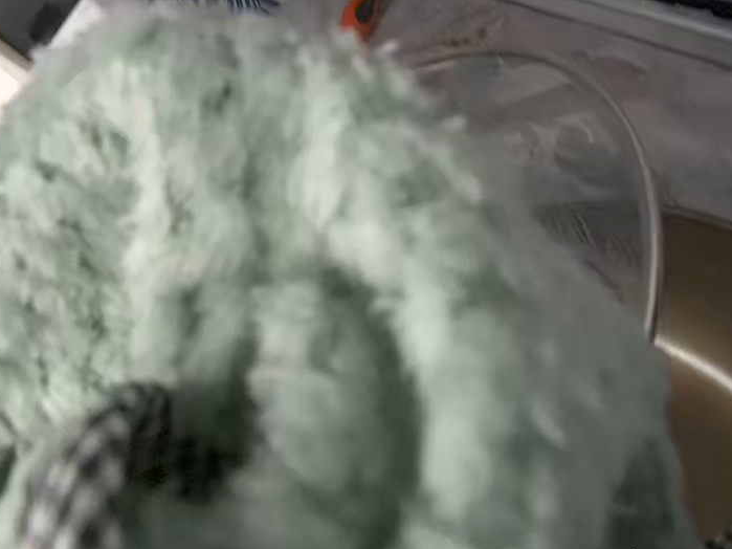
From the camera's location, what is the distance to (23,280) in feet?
0.243

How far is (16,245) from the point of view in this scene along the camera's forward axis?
0.074 metres

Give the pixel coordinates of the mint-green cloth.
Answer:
(242,327)

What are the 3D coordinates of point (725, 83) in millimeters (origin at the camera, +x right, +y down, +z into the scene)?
(267, -141, 584)

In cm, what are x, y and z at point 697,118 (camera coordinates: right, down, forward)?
(24.4, -11.5, 57.9)

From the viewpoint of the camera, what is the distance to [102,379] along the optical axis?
74mm

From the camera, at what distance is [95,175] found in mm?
73

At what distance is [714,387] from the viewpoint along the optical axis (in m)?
0.467

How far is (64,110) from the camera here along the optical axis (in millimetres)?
74

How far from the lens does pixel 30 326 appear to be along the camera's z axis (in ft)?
0.244

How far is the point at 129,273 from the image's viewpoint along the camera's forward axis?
74 mm
